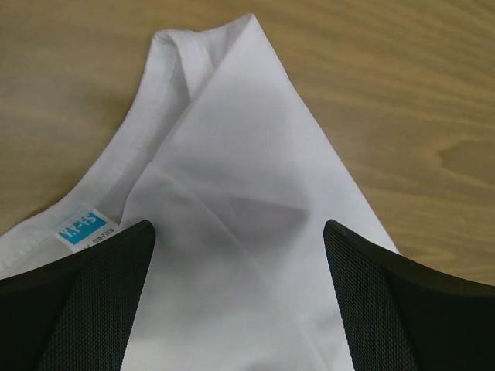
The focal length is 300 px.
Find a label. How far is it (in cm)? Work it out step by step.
Position in the image: (90, 228)
Edges: (64, 243), (106, 217)
Size in pixels = √((106 − 64)² + (243 − 217)²) = 49 px
Physical size ≈ 2.2 cm
Distance from the camera = focal length × physical size ÷ size in pixels = 300 × 2.2 ÷ 49 = 13.5 cm
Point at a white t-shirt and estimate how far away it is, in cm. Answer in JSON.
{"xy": [219, 156], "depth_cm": 15.7}
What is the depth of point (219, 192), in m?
0.162
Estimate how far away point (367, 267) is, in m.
0.096
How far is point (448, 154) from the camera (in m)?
0.203
